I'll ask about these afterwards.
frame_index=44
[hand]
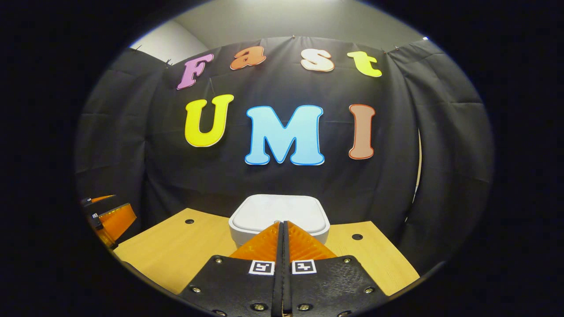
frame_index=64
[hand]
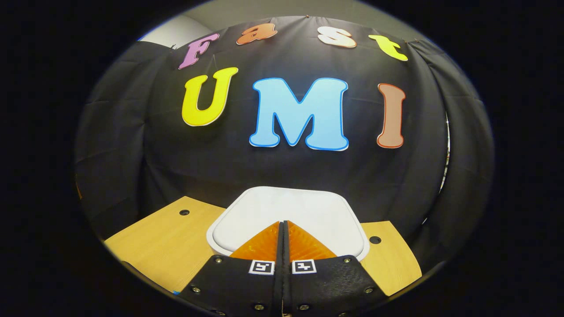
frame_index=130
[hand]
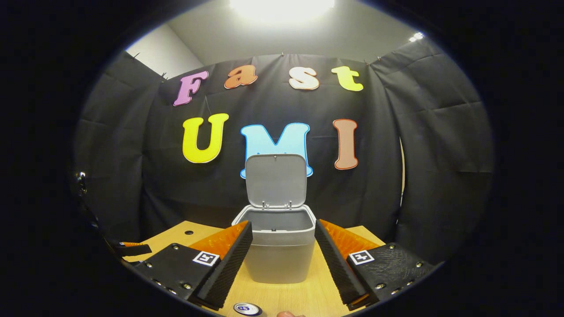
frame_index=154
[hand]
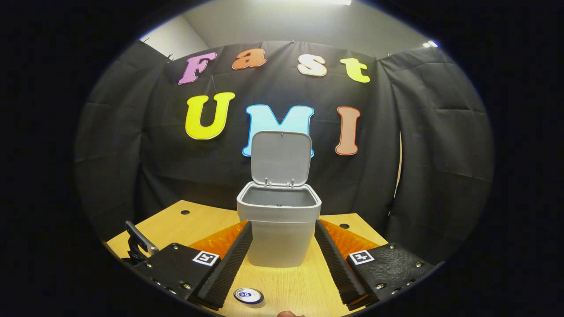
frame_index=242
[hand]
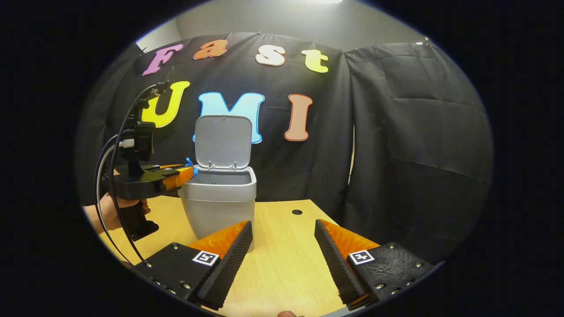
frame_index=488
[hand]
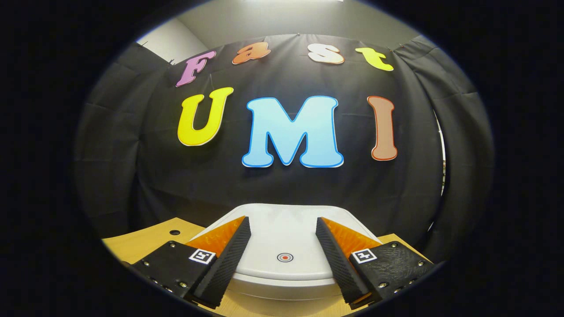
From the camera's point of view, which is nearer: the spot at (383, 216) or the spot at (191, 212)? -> The spot at (383, 216).
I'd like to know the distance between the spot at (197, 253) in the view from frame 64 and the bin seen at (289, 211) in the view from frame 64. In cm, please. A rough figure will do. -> Approx. 38 cm.
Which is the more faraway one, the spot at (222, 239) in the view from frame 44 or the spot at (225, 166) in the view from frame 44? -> The spot at (225, 166) in the view from frame 44.
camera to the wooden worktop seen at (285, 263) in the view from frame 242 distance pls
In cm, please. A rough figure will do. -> Approx. 32 cm.
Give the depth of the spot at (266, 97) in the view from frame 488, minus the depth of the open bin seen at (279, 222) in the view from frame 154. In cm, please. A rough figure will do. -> 19 cm.
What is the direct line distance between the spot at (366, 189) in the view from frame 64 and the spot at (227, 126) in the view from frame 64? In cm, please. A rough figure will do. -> Approx. 63 cm.
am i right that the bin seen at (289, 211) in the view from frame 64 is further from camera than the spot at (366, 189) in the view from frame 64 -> No.
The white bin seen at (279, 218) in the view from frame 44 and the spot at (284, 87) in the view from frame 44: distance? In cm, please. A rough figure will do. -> Approx. 61 cm.
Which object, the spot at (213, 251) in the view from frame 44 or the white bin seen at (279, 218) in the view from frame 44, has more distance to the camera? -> The spot at (213, 251) in the view from frame 44.
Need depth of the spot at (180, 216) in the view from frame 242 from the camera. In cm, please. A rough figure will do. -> Approx. 46 cm.
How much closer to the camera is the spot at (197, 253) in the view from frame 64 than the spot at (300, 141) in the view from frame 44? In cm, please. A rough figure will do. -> 28 cm.
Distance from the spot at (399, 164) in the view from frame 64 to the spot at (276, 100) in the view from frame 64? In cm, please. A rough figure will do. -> Approx. 57 cm.
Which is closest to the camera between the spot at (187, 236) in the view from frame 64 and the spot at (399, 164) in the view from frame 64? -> The spot at (187, 236) in the view from frame 64.
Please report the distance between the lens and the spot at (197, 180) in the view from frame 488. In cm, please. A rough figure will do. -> Approx. 52 cm.
